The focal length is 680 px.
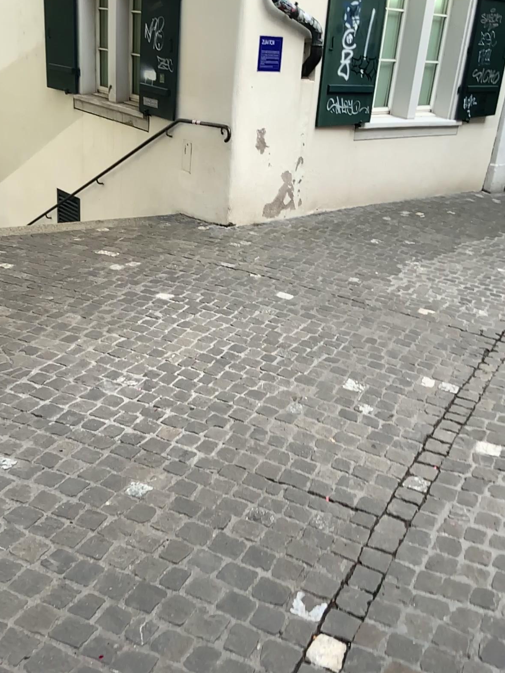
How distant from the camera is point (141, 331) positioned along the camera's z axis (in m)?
3.83

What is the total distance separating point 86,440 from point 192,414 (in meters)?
0.50

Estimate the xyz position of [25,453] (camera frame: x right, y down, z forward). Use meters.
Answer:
(-0.87, 0.45, 2.65)

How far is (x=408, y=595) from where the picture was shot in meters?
2.13

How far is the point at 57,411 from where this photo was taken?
297 centimetres

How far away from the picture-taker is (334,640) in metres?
1.93

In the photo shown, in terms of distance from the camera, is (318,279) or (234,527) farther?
(318,279)

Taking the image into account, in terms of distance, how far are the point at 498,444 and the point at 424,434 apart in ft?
1.05

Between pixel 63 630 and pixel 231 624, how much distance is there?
1.50 ft

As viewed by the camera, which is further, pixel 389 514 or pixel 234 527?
pixel 389 514

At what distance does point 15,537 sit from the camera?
2.19 m

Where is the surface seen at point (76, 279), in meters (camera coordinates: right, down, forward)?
(-1.17, -0.38, 4.55)

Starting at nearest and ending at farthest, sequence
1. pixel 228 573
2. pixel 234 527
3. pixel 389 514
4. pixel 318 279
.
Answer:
pixel 228 573
pixel 234 527
pixel 389 514
pixel 318 279

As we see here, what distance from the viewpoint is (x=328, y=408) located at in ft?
10.7

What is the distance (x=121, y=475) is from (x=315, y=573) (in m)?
0.82

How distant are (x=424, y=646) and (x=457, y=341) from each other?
2.53 meters

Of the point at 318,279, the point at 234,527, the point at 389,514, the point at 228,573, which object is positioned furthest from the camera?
the point at 318,279

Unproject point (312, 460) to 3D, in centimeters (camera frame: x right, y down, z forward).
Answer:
(24, 51, 282)

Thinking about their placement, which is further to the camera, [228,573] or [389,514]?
[389,514]

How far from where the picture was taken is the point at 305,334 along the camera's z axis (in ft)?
13.2

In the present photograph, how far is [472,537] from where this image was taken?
7.93ft

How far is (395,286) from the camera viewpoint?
4947 millimetres

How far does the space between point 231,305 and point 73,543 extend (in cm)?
230
